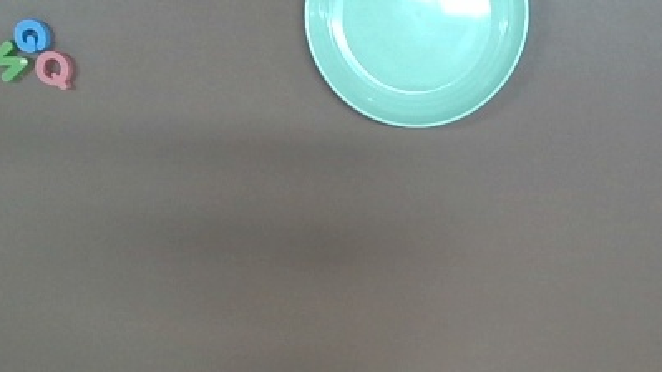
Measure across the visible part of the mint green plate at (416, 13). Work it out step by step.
Physical size ≈ 19.8 cm
Edges: (306, 13), (528, 13)
Size in the image = 528 - 306 = 222 px
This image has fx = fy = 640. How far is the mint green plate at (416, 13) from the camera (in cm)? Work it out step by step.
Distance = focal length × physical size / size in the image = 640 × 19.8 / 222 = 57.1 cm
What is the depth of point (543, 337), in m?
0.640
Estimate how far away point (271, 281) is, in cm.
64.3
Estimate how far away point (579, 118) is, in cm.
60.2
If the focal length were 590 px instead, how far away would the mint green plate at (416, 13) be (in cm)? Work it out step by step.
Distance = focal length × physical size / size in the image = 590 × 19.8 / 222 = 52.6 cm
